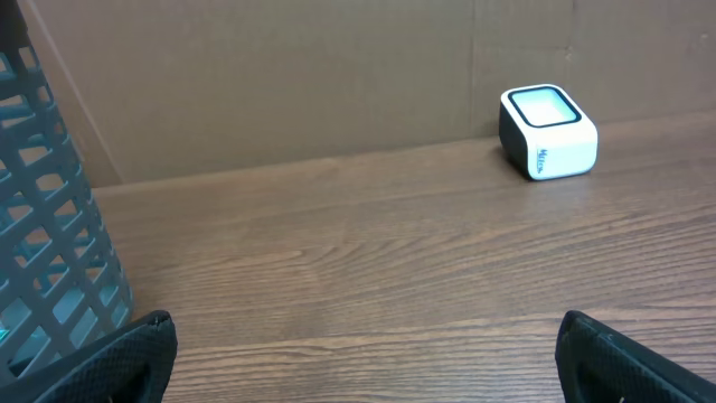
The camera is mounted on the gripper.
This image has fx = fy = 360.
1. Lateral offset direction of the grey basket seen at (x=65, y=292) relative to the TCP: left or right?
Left.
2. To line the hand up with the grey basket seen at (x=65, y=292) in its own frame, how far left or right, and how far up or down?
18.7 centimeters to the left, 8.0 centimeters down.
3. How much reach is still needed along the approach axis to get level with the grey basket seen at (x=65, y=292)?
10.9 centimeters.
